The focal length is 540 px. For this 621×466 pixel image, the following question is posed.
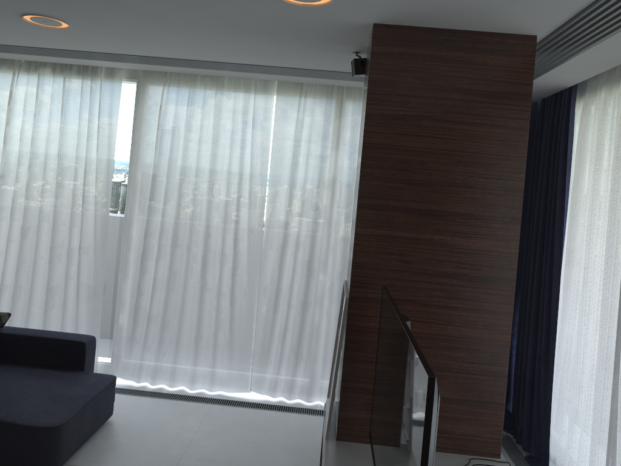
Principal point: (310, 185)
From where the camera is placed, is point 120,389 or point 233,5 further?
point 120,389

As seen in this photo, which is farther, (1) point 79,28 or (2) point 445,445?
(1) point 79,28

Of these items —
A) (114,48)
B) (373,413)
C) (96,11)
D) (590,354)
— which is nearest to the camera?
(373,413)

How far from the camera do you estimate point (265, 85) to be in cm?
434

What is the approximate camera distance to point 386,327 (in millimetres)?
2227

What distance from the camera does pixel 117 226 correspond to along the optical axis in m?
4.55

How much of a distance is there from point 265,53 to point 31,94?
2.33m

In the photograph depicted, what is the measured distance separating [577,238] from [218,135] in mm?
2727

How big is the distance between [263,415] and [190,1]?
297 cm

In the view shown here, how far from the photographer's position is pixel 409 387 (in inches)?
61.3

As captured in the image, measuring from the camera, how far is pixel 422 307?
2.60m

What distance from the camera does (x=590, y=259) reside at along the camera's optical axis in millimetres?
3290

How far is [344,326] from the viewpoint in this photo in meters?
2.61

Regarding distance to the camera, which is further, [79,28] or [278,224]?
[278,224]

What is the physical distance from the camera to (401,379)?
5.63ft

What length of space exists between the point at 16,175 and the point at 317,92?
2602 millimetres

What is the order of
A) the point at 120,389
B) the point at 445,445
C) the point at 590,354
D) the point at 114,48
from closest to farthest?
the point at 445,445 → the point at 590,354 → the point at 114,48 → the point at 120,389

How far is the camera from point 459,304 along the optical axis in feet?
8.50

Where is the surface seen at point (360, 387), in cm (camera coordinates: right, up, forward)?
(24, -98, 261)

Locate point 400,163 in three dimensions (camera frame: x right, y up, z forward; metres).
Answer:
(0.44, 0.11, 2.61)

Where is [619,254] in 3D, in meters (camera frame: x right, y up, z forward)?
(1.74, -0.39, 3.02)

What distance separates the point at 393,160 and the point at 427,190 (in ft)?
0.73

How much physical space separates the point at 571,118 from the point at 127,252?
11.4ft
